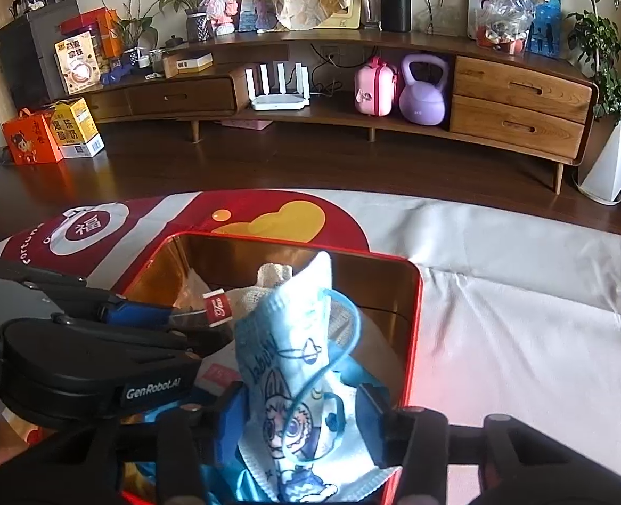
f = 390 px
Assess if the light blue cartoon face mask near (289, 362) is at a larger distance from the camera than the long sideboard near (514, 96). no
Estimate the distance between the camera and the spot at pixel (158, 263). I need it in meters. The depth is 0.3 m.
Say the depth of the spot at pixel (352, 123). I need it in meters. 1.5 m from the camera.
